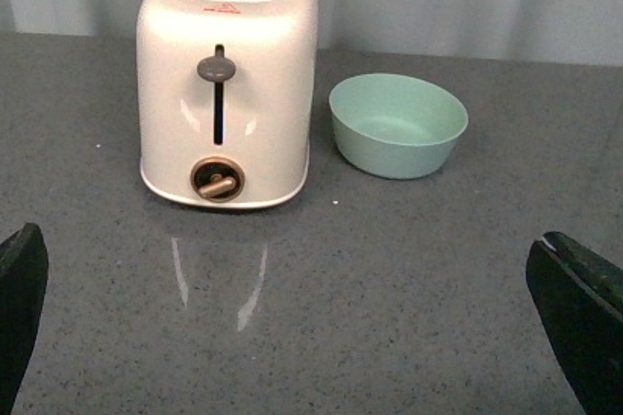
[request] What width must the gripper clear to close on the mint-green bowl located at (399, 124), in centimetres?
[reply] roughly 11.3 centimetres
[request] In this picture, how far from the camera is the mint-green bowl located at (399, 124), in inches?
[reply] roughly 23.0 inches
